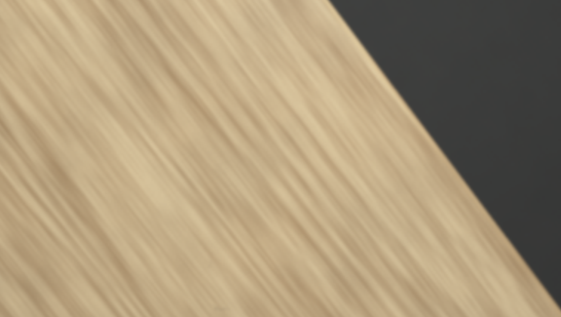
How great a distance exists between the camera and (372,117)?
31.5cm

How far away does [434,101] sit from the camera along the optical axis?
1.16 meters

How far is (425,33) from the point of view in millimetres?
1157

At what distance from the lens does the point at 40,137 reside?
307 millimetres

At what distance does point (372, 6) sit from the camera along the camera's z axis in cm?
115.0
